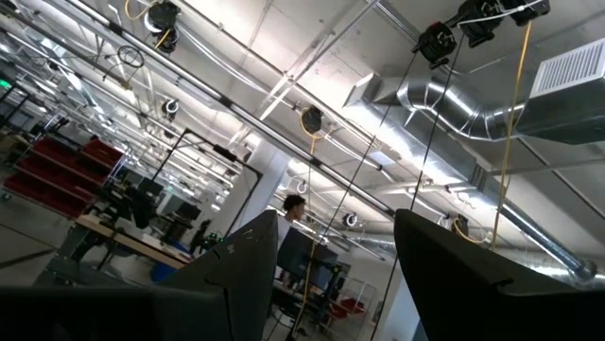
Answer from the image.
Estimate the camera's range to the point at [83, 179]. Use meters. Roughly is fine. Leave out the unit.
4.58
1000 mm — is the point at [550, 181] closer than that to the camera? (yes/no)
No
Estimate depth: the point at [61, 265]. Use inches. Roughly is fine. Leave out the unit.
80
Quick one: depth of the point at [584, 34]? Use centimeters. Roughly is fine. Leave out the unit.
147
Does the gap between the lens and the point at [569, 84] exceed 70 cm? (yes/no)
Yes
